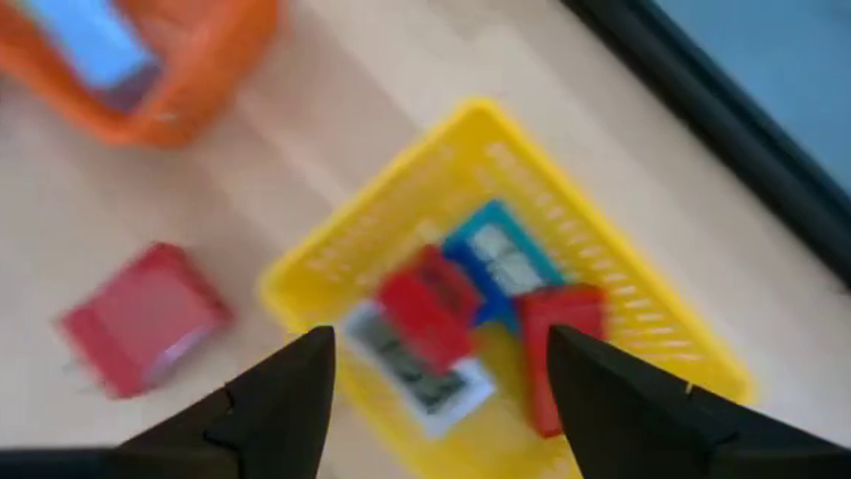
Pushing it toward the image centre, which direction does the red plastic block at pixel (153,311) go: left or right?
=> right
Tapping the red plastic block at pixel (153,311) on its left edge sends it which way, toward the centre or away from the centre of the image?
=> toward the centre
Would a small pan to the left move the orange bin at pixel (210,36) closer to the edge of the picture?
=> no
